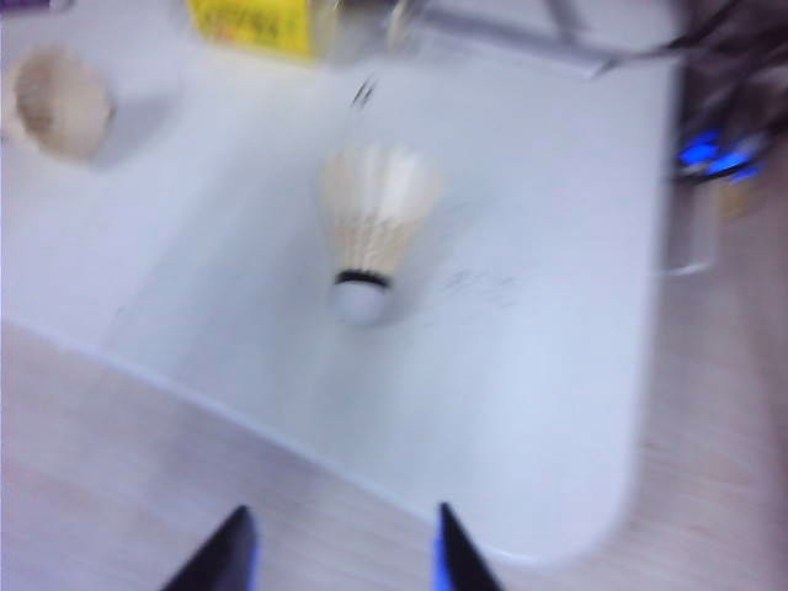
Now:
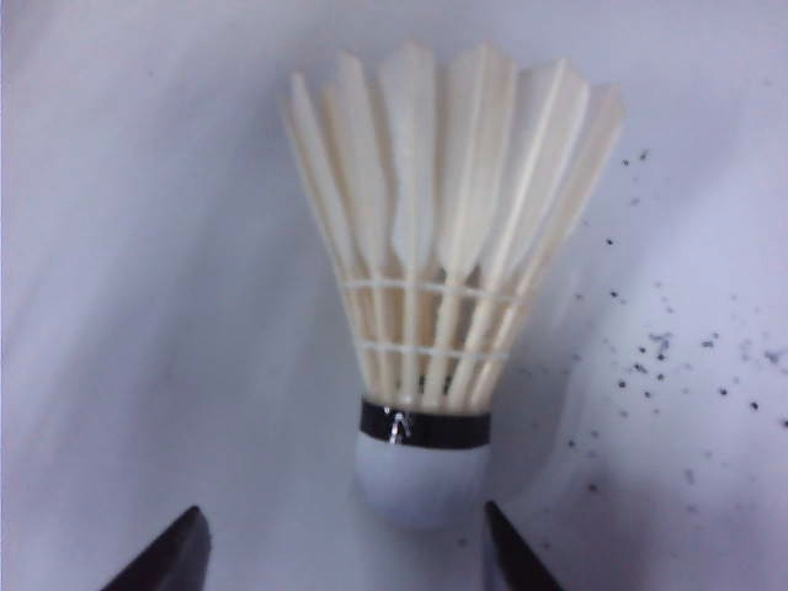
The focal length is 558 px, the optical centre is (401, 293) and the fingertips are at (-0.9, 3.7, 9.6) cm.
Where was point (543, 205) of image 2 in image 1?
[412, 203]
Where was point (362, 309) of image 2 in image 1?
[341, 235]
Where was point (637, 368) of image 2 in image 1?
[451, 283]
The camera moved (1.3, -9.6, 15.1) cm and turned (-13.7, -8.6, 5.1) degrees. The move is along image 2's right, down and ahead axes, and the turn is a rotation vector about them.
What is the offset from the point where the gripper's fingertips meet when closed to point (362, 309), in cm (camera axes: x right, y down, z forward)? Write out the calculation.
Match in image 1: (341, 235)
Lens distortion: small
Corrected for the turn = (341, 235) rotated by (13.7, 8.6, -5.1) degrees = (413, 97)
Parallax in y = 97 - 309 = -212 px
Pixels from centre = 97 - 293 = -196 px
Depth = (focal length × move down - pixels from centre × move ahead) / parallax = (558 × (-9.6) - (-196) × 15.1) / (-212) = (-5356.8 - (-2959.6)) / (-212) = -2397.2 / (-212) = 11.3 cm
Right of the camera = (x - centre x) × depth / focal length = (362 - 401) × 11.3 / 558 = -0.8 cm
Down from the camera = (y - centre y) × depth / focal length = (309 - 293) × 11.3 / 558 = 0.3 cm
From the fingertips = (right, down, depth) - fingertips = (-0.8, 0.3, 11.3) - (-0.9, 3.7, 9.6) = (0.1, -3.4, 1.7) cm
Would the fingertips close on that exact spot? no
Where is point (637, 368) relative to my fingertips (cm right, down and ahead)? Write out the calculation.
Match in image 1: (451, 283)
Lens distortion: small
Corrected for the turn = (451, 283) rotated by (13.7, 8.6, -5.1) degrees = (533, 136)
Parallax in y = 136 - 368 = -232 px
Pixels from centre = 136 - 293 = -157 px
Depth = (focal length × move down - pixels from centre × move ahead) / parallax = (558 × (-9.6) - (-157) × 15.1) / (-232) = (-5356.8 - (-2370.7)) / (-232) = -2986.1 / (-232) = 12.9 cm
Right of the camera = (x - centre x) × depth / focal length = (637 - 401) × 12.9 / 558 = 5.5 cm
Down from the camera = (y - centre y) × depth / focal length = (368 - 293) × 12.9 / 558 = 1.7 cm
From the fingertips = (right, down, depth) - fingertips = (5.5, 1.7, 12.9) - (-0.9, 3.7, 9.6) = (6.4, -2.0, 3.3) cm
Would the fingertips close on that exact spot? no
